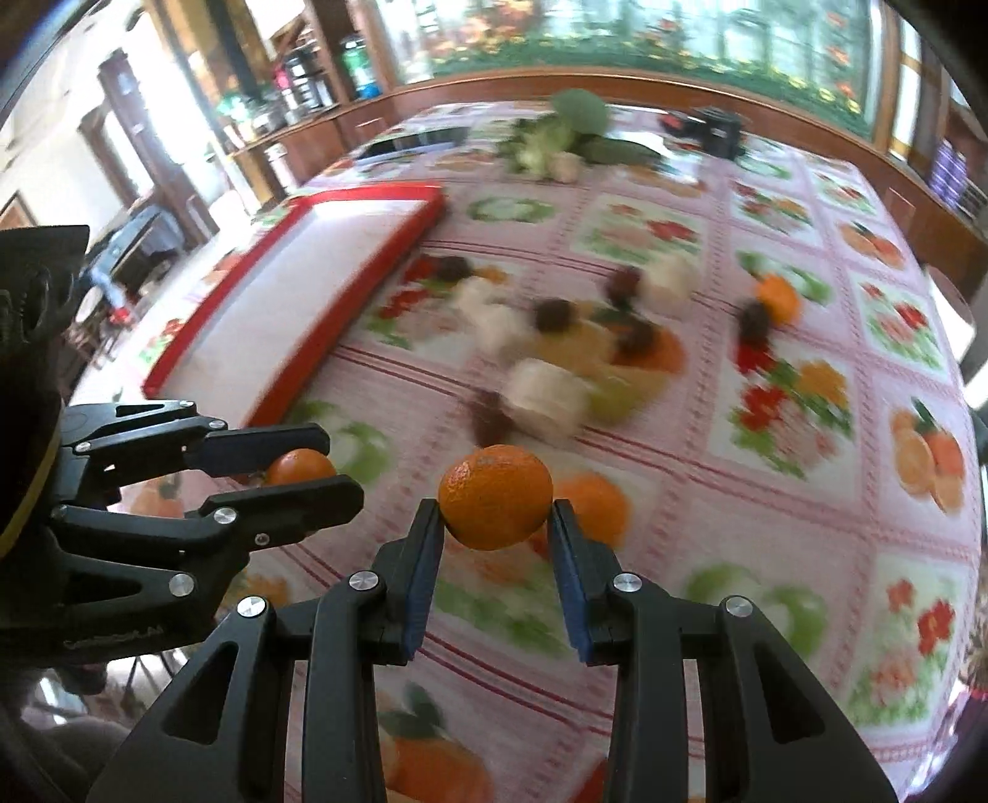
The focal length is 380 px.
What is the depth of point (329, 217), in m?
0.368
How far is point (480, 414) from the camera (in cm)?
18.0
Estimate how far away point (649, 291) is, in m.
0.202
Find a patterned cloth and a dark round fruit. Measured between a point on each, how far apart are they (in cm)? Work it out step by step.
Patterned cloth: at (807, 478), depth ≈ 14.3 cm
Dark round fruit: at (554, 313), depth ≈ 21.0 cm
Gap in the image plane ≈ 15.6 cm
Depth gap = 21.0 - 14.3 = 6.7 cm
Distance = √(gap in the image plane² + depth gap²) = √(15.6² + 6.7²) = 17.0 cm
